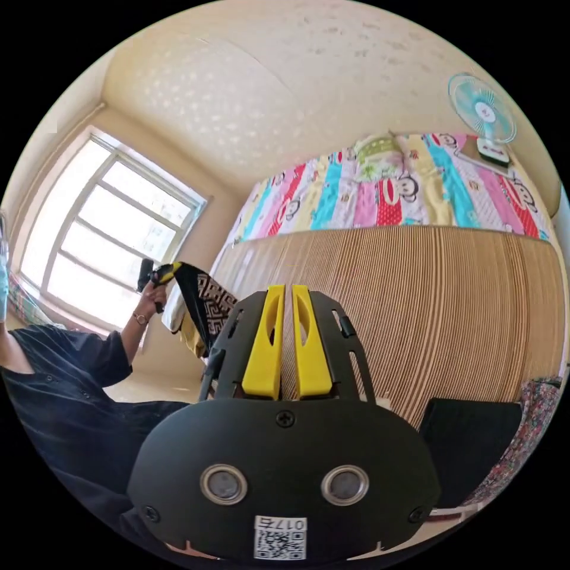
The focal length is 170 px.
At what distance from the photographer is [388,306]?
462mm

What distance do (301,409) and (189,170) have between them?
2.033 meters

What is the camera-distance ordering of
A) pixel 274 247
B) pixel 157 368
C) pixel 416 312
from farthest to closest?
pixel 157 368 → pixel 274 247 → pixel 416 312

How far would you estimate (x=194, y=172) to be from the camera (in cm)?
132.2

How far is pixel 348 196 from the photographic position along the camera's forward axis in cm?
73.2

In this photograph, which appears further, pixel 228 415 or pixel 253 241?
pixel 253 241

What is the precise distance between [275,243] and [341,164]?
0.666 m

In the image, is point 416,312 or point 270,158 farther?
point 270,158

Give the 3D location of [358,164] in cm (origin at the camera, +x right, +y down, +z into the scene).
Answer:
(41.8, -71.5, 73.0)

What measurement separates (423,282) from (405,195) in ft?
1.311

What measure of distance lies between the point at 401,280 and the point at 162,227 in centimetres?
202.2

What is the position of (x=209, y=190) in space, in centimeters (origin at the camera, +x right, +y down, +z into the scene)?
(-81.5, -107.1, 149.3)

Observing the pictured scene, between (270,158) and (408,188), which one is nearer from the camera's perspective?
(408,188)

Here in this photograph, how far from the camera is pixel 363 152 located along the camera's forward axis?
69.4cm

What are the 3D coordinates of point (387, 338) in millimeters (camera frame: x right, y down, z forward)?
(304, 145, 429)

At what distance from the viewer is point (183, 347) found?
162.8 cm

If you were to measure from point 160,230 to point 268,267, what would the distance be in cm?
141.6

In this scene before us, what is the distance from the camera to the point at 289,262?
0.802m

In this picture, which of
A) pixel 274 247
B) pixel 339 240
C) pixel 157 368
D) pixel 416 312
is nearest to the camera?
pixel 416 312

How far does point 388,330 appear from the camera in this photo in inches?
17.15

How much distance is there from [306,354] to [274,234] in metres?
0.977

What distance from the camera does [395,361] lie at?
390mm

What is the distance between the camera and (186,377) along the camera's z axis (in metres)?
1.674
